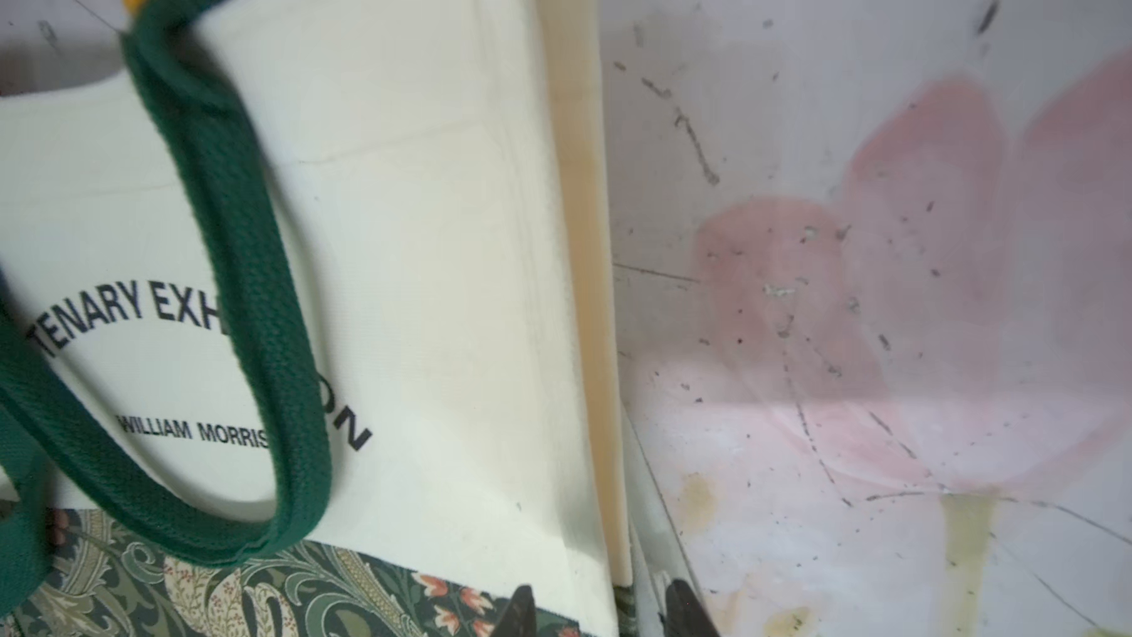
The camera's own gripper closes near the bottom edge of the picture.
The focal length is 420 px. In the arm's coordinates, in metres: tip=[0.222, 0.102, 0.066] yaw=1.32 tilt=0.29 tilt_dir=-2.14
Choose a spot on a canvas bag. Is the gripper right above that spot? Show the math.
Canvas bag: at (420, 215)
Going straight down, the gripper lands at: (643, 465)
Offset right in the image: about -0.040 m
Offset up in the image: about 0.077 m
Image right, in the arm's axes = (cos(yaw), sin(yaw)) = (cos(1.32), sin(1.32)) = (0.248, 0.969)
Image up, in the arm's axes = (-sin(yaw), cos(yaw)) = (-0.969, 0.248)
Move = offset right * image right + offset up * image up = -0.040 * (0.248, 0.969) + 0.077 * (-0.969, 0.248) = (-0.085, -0.020) m
Target = tip + move = (0.222, 0.102) + (-0.085, -0.020) = (0.137, 0.082) m
Length of the move = sqrt((-0.085)^2 + (-0.020)^2) = 0.087 m
Lined up (within 0.02 m)? 0.087 >= 0.02, so no
